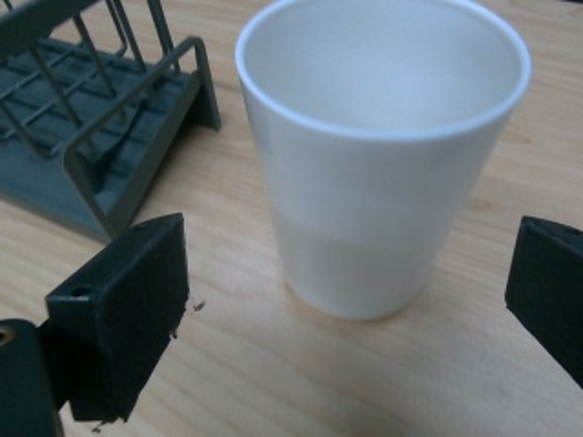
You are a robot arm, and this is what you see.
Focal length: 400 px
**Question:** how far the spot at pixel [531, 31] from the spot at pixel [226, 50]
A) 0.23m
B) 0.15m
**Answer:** A) 0.23m

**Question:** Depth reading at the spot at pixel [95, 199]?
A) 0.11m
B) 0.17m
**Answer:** B) 0.17m

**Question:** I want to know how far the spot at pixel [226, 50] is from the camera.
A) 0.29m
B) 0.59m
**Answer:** A) 0.29m

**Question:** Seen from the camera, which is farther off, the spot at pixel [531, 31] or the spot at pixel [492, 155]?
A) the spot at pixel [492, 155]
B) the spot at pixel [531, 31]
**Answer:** B) the spot at pixel [531, 31]

